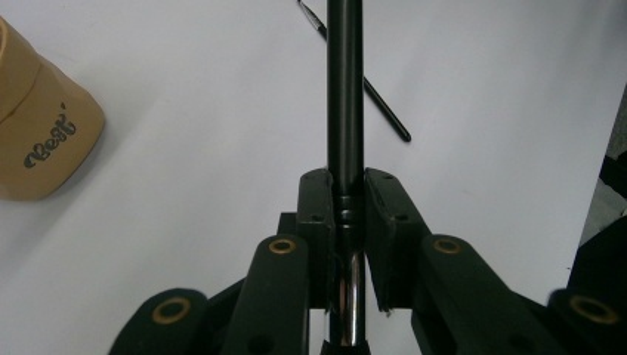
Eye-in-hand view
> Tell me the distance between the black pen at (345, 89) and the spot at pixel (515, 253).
About 7 in
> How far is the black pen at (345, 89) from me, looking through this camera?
About 3 in
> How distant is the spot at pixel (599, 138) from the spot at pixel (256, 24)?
About 10 in
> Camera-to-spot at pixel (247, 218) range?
About 8 in
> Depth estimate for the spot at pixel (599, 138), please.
About 9 in
